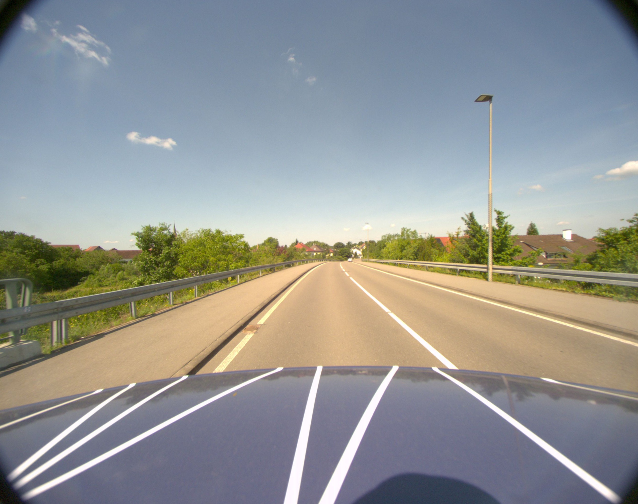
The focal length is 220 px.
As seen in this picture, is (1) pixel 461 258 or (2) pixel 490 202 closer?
(2) pixel 490 202

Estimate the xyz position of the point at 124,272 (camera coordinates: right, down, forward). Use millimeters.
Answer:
(-61751, 5745, 70555)

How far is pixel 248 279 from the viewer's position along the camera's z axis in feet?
46.8

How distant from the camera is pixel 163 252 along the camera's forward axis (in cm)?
1421

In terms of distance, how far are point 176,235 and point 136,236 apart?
308 cm

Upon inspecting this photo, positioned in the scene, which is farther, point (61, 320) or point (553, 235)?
point (553, 235)

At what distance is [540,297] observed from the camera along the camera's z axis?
689 centimetres

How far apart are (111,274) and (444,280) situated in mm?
95427

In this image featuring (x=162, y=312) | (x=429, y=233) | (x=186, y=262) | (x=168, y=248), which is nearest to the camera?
(x=162, y=312)

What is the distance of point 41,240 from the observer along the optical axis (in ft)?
206

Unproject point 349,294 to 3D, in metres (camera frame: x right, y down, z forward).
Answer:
(1.16, 1.59, 8.96)

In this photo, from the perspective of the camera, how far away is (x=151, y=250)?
14968mm

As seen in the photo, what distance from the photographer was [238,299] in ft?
26.2

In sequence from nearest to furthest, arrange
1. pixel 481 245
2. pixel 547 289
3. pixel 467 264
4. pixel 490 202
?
pixel 547 289 < pixel 490 202 < pixel 481 245 < pixel 467 264

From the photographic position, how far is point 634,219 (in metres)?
8.70

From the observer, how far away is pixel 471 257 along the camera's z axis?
12.7 metres

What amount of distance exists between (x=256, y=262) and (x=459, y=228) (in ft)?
64.8

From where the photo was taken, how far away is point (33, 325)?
3364mm

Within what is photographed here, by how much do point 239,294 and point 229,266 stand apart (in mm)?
7559

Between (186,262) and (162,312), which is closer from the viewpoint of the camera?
(162,312)

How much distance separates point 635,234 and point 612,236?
1.90 ft

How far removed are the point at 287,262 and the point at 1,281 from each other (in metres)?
88.4

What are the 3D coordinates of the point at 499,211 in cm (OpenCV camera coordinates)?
(970, -231, 1215)
